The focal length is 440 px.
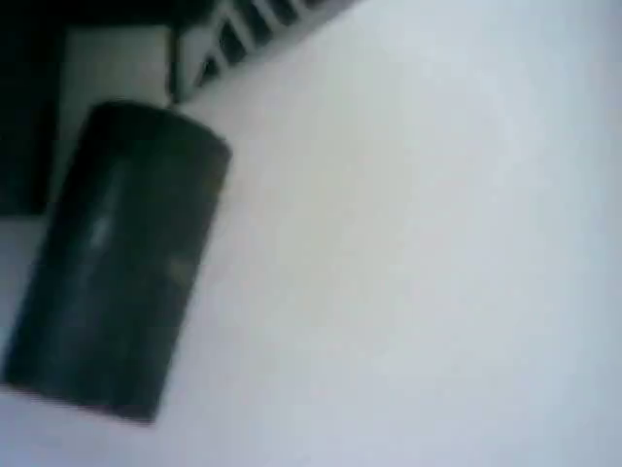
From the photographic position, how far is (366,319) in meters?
0.16

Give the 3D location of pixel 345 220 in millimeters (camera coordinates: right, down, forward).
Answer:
(14, -2, 156)

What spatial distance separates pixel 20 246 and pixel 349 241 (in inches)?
5.67

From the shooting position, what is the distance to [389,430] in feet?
0.51

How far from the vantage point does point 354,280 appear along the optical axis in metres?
0.16

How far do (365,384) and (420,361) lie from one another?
21 mm

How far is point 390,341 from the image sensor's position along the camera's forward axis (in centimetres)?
15.4

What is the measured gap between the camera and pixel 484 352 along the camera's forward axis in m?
0.15

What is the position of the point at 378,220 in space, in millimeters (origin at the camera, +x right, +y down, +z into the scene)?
(25, -2, 153)

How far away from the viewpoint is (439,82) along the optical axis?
0.477 feet

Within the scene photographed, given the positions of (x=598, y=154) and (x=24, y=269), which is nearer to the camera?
(x=598, y=154)

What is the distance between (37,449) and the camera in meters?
0.20

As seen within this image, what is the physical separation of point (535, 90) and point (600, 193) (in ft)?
0.12

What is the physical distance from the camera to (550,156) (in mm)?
139

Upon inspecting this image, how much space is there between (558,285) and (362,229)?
0.06 metres

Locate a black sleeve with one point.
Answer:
(117, 262)

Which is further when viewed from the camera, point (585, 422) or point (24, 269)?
point (24, 269)
